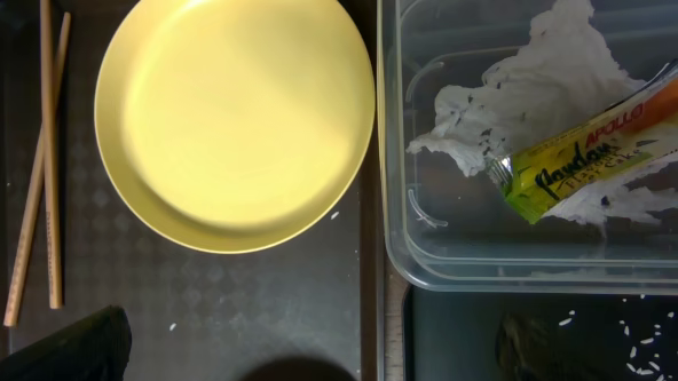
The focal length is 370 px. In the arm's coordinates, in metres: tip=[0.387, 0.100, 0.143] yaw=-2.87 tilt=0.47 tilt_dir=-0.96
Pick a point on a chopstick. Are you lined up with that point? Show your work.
Chopstick: pixel (38, 169)
Where the gripper would land: (347, 263)
Gap right in the picture ≈ -0.228 m
Gap up in the picture ≈ 0.062 m
Picture right, in the arm's axes = (cos(yaw), sin(yaw)) = (cos(-2.87), sin(-2.87)) = (-0.963, -0.268)
Picture up, in the arm's axes = (-sin(yaw), cos(yaw)) = (0.268, -0.963)
Move = gap right × picture right + gap up × picture up = -0.228 × (-0.963, -0.268) + 0.062 × (0.268, -0.963) = (0.236, 0.001) m
New position = tip + move = (0.387, 0.100) + (0.236, 0.001) = (0.623, 0.101) m
Distance to move = √(0.236² + 0.001²) = 0.236 m
Lined up (within 0.02 m)? 0.236 ≥ 0.02, so no
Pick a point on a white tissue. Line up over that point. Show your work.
White tissue: pixel (554, 85)
Where the gripper would land: (347, 263)
Gap right in the picture ≈ 0.115 m
Gap up in the picture ≈ 0.104 m
Picture right, in the arm's axes = (cos(yaw), sin(yaw)) = (cos(-2.87), sin(-2.87)) = (-0.963, -0.268)
Picture up, in the arm's axes = (-sin(yaw), cos(yaw)) = (0.268, -0.963)
Move = gap right × picture right + gap up × picture up = 0.115 × (-0.963, -0.268) + 0.104 × (0.268, -0.963) = (-0.083, -0.131) m
New position = tip + move = (0.387, 0.100) + (-0.083, -0.131) = (0.304, -0.031) m
Distance to move = √((-0.083)² + (-0.131)²) = 0.155 m
Already lined up (within 0.02 m)? 0.155 ≥ 0.02, so no
